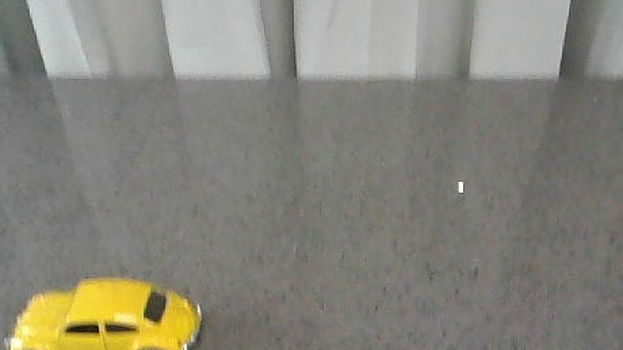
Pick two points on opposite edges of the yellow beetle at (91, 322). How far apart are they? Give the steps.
True size ≈ 10.9 cm
Endpoints: (16, 324), (200, 321)
Size in pixels = √((200 - 16)² + (324 - 321)²) = 184 px
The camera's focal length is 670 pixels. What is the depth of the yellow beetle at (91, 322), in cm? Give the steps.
Distance from the camera = focal length · true size / size in pixels = 670 · 10.9 / 184 = 39.7 cm
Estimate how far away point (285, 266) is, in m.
0.48
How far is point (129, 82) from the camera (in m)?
0.71
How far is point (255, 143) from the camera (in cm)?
61.0
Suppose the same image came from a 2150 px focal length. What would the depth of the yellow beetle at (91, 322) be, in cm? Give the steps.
Distance from the camera = focal length · true size / size in pixels = 2150 · 10.9 / 184 = 127.4 cm
